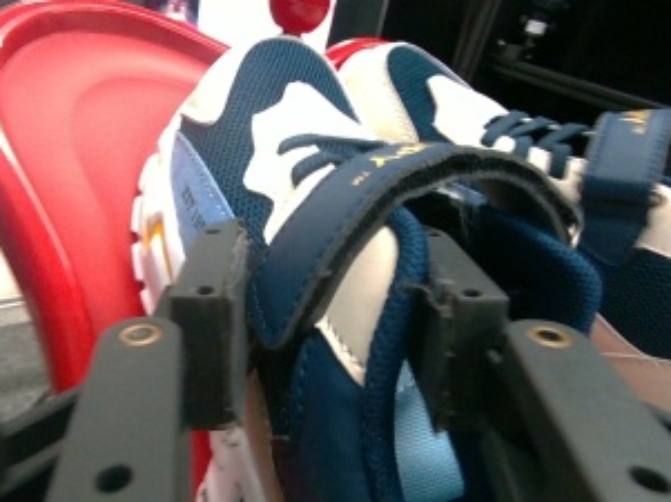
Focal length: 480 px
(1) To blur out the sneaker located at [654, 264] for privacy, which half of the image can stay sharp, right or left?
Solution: left
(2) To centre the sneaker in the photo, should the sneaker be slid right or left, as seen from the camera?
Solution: left
